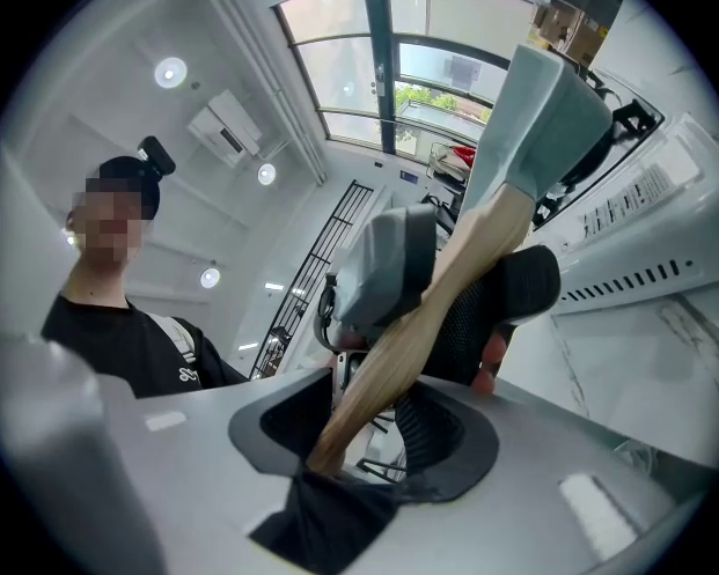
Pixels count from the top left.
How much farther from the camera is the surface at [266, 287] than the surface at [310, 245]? 1.23 m
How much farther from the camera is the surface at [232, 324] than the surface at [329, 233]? 0.99 m
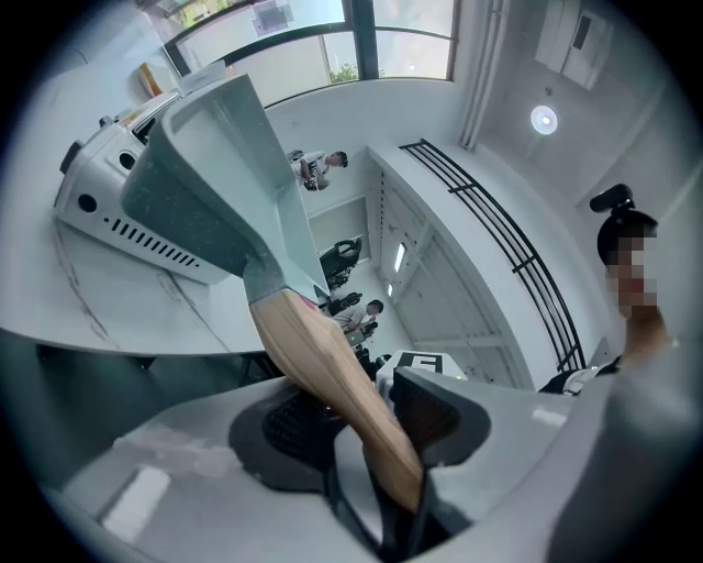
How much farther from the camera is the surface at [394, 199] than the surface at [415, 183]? 1.09 m
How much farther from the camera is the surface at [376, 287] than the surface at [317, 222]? 1.76 m
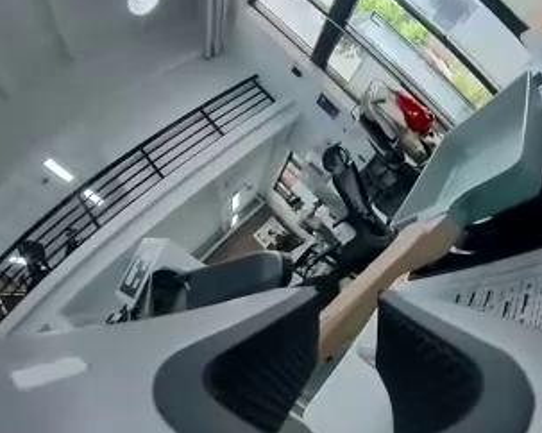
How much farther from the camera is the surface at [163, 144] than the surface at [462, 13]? 2.81 m
